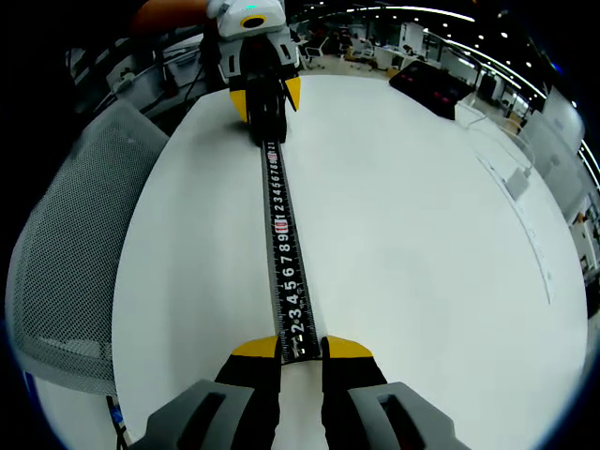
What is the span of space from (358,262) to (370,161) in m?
0.128

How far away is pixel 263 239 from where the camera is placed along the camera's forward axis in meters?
0.165

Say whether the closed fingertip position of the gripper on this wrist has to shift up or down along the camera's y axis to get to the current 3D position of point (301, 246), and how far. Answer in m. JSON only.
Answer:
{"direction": "up", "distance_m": 0.055}

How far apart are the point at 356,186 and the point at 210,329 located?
0.185 m

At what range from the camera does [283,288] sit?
0.435ft

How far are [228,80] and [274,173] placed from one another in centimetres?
15.8

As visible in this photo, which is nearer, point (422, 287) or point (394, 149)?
point (422, 287)

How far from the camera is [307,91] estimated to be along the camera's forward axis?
1.128 feet

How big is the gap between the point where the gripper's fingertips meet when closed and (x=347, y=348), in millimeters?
46

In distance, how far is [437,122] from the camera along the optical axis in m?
0.273

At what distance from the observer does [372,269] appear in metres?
0.147

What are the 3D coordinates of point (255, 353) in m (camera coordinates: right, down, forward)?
(-0.022, 0.053, 0.079)

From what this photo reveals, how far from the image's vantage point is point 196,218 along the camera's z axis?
0.180 metres

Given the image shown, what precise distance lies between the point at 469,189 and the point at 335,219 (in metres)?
0.195

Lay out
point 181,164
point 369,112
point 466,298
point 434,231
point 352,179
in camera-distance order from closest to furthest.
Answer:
point 466,298
point 434,231
point 352,179
point 181,164
point 369,112

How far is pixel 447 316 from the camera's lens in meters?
0.122

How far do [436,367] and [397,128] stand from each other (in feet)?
1.007

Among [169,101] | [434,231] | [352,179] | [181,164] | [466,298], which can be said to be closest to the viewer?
[466,298]

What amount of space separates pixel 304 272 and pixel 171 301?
0.389 feet

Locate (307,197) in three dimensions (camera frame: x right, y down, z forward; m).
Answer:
(0.005, -0.039, 0.185)

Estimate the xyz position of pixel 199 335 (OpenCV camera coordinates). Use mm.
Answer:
(-80, 75, 126)

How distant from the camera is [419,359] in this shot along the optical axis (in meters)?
0.109

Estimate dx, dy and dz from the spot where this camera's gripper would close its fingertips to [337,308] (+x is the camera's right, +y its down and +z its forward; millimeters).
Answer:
(21, -12, 8)

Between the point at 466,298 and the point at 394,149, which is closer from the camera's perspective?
the point at 466,298

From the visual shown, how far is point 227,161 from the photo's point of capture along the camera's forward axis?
223 mm

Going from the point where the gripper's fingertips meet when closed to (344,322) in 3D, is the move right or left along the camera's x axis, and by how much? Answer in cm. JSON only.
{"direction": "right", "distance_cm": 2.5}
